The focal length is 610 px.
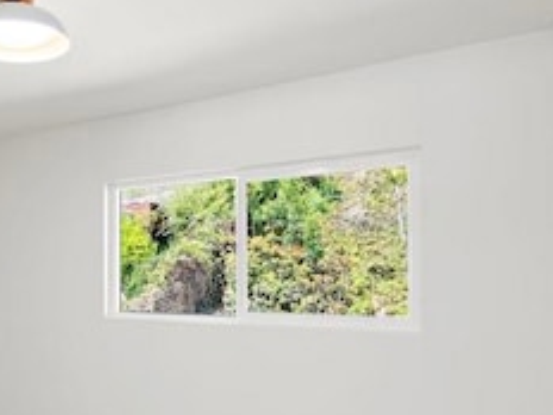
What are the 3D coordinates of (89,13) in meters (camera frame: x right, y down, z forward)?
(-0.69, -0.71, 2.25)

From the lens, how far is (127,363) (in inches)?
135

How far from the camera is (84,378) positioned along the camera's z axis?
3.54m

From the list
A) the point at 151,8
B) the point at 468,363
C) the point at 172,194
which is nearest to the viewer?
the point at 151,8

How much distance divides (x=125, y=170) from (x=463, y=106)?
174 centimetres

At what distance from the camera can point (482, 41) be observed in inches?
116

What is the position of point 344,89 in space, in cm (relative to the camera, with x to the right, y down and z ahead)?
(26, -53, 315)

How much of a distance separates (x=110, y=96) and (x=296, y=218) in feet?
3.84

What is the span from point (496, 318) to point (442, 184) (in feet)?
1.95

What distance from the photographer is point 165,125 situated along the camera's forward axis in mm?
3519

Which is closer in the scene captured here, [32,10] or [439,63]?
[32,10]

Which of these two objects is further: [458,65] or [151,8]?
[458,65]

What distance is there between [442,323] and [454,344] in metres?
0.10

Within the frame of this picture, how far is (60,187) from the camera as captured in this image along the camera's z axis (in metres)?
3.77

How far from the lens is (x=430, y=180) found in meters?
2.97

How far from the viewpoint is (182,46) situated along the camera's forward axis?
266cm

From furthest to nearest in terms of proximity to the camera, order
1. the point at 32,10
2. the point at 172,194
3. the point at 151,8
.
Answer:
1. the point at 172,194
2. the point at 151,8
3. the point at 32,10

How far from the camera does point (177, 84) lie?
3158mm

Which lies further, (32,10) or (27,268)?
(27,268)

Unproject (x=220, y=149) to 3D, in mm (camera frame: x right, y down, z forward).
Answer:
(-326, -302, 3366)

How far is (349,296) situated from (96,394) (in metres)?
1.60

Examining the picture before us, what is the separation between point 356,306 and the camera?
311 centimetres

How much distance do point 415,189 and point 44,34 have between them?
1.82 m
